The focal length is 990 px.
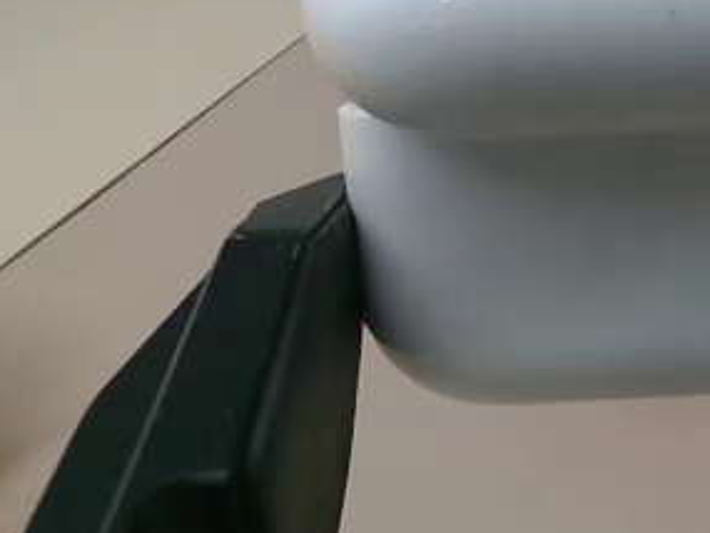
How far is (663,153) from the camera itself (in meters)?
0.08

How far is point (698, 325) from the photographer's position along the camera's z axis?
8.7 centimetres

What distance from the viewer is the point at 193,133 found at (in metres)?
0.42

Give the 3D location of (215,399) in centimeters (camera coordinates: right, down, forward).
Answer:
(-0.9, 0.9, 6.8)

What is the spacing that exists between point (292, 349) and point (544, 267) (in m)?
0.03

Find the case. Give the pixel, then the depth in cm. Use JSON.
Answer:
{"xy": [626, 123], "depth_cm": 7.3}

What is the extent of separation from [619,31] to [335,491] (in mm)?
44

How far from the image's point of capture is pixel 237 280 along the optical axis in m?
0.08

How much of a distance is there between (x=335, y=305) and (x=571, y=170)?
23 millimetres

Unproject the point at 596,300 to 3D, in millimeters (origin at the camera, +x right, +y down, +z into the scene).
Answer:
(22, 3, 87)

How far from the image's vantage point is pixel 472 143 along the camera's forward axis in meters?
0.08

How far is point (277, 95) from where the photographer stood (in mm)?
425

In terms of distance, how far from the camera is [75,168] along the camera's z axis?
42.8 cm

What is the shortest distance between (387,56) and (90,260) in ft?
0.99

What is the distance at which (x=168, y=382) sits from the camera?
0.232 feet
